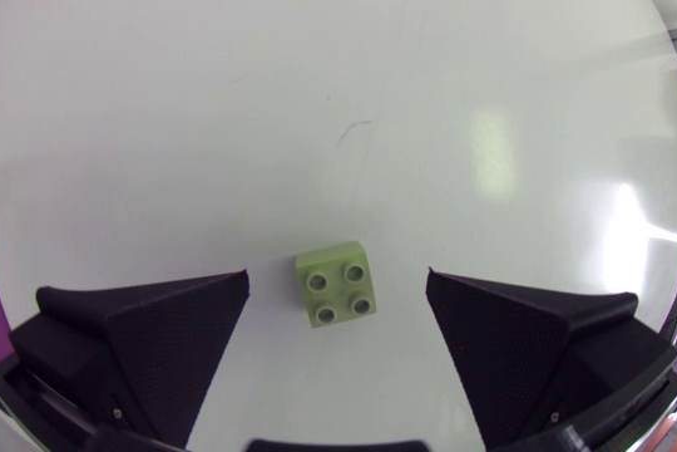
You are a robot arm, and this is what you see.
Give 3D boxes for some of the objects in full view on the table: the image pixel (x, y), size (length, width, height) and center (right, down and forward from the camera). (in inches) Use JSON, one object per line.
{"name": "green toy brick", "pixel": [335, 281], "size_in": [1.3, 1.2, 0.9], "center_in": [-0.1, 1.0, 5.1]}

